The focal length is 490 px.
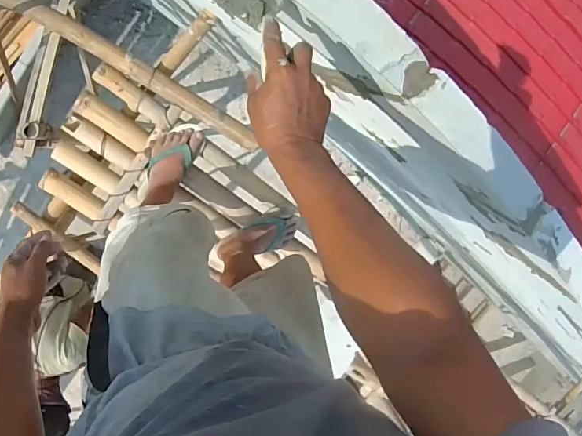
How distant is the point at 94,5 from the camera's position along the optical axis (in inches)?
94.18

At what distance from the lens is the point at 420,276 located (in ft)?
1.251

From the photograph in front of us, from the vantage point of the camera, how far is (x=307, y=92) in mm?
503

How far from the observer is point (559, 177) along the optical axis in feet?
8.195

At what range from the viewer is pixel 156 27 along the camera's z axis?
245.5 cm

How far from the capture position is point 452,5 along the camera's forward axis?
2261mm

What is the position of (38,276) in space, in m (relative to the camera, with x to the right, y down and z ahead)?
(-0.319, 0.070, 0.551)

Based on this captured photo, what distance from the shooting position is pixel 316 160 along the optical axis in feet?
1.583

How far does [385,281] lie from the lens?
1.270ft

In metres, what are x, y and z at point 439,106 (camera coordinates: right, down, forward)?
(0.219, -0.165, 0.676)

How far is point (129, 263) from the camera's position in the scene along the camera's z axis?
678mm

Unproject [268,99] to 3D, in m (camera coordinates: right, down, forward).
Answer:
(-0.022, -0.125, 0.496)
